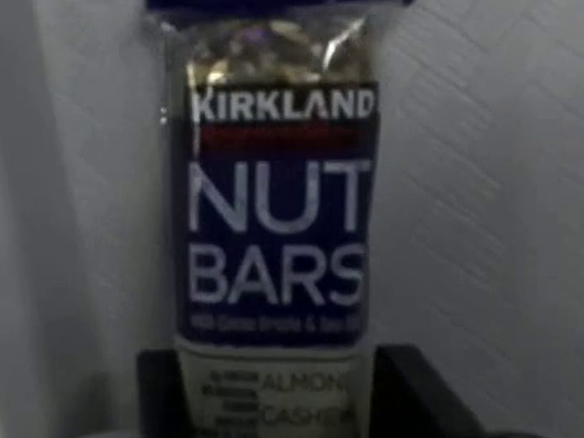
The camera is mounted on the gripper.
- Measure how far the spot at pixel column 459, row 309 and the spot at pixel column 375, row 4 are from each other. Give it in meters.
- 0.059 m
- Measure how far the spot at pixel column 242, row 395 and the spot at pixel column 56, row 81 are from each other. Give it in meters.
- 0.068 m
- Measure how far the spot at pixel column 273, row 292 and the spot at pixel column 21, row 34 are from each other. Give it in meters.
- 0.066 m
- So how far away from us is the spot at pixel column 459, row 309 in this picture? Give it in meters.
- 0.188 m
- Distance of the spot at pixel column 273, row 292 from the lens? Give it in meters.
- 0.166 m
